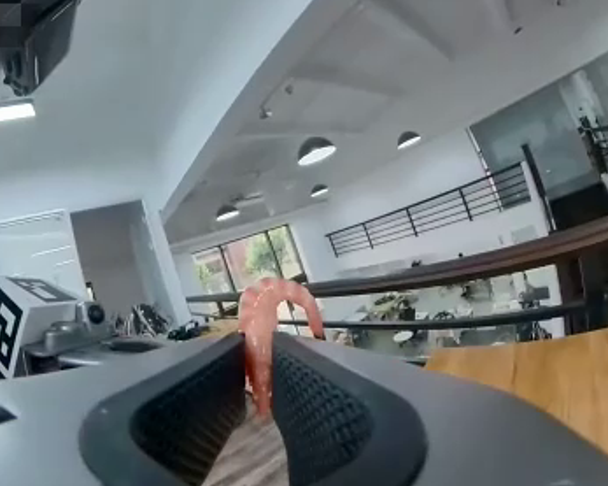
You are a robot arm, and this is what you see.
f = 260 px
Q1. Tell me which of the spot at pixel (346,42) and the shrimp seen at (256,325) is more distant from the lens. Tell me briefly.
A1. The spot at pixel (346,42), I'd say.

Q2. Does the camera see the spot at pixel (391,181) from a shorter distance than the spot at pixel (35,253)?
A2. no

Q3. Compute the depth of the spot at pixel (435,176) in camera coordinates. Tell me briefly.
A3. Estimated at 512 cm.

Q4. As seen in the photo, which lies farther from the camera: the spot at pixel (391,78) or the spot at pixel (377,137)? Answer in a sentence.
A4. The spot at pixel (377,137) lies farther out.

Q5. distance the spot at pixel (346,42) and the shrimp seen at (256,325)
Tell me briefly.
A5. Roughly 382 cm in a straight line.

Q6. From the spot at pixel (391,78), how far is the spot at pixel (377,137)? Tell me briefly.
A6. Close to 146 cm.

